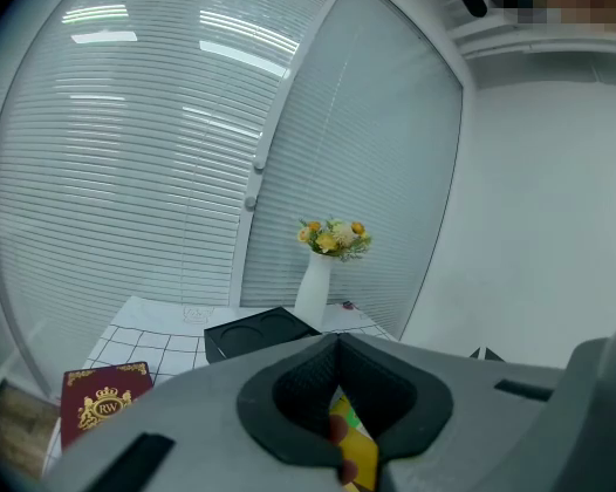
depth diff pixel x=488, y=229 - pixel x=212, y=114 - 11.9 in.
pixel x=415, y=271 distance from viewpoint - 37.0 in.
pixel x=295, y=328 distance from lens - 15.1 in.
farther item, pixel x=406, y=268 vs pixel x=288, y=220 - Pixel x=406, y=268.
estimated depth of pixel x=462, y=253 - 32.7 in.
